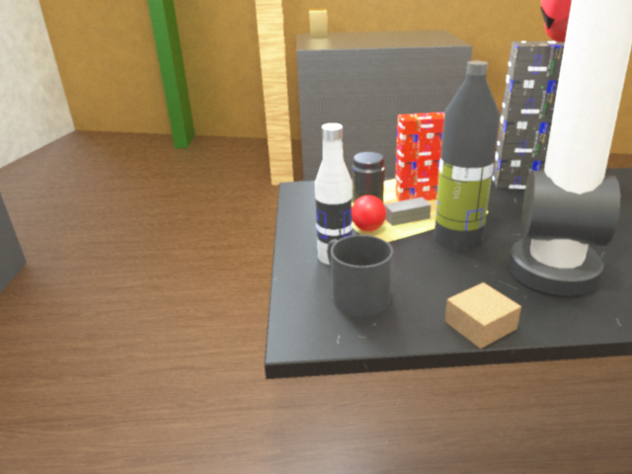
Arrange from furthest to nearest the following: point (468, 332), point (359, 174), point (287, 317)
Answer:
1. point (359, 174)
2. point (287, 317)
3. point (468, 332)

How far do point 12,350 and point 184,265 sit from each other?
67.4cm

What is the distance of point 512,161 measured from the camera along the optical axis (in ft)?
3.520

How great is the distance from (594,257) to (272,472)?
0.948 meters

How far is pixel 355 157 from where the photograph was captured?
1.011 meters

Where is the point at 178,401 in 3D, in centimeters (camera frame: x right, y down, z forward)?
(-40.5, 48.5, 153.2)

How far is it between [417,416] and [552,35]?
1034 mm

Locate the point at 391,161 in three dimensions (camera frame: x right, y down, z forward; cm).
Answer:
(40.5, -40.4, 270.8)

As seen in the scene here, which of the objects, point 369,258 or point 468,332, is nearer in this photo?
point 468,332

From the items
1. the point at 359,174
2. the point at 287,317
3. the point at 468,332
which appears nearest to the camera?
the point at 468,332

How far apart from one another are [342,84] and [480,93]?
1.814 metres

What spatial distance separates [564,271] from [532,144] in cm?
38.9

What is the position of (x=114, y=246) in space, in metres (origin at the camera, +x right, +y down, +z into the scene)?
(-0.905, 0.042, 2.351)

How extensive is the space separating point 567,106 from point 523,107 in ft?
1.136

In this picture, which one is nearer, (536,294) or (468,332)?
(468,332)

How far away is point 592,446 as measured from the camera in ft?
4.311

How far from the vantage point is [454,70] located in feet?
8.139

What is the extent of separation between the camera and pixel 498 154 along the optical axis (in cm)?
110.1

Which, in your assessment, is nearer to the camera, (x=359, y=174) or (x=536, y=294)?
(x=536, y=294)

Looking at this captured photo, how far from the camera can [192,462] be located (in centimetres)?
134.7

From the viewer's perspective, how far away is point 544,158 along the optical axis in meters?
1.060

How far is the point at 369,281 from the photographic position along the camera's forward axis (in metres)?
0.713

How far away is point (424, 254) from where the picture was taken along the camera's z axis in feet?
2.896
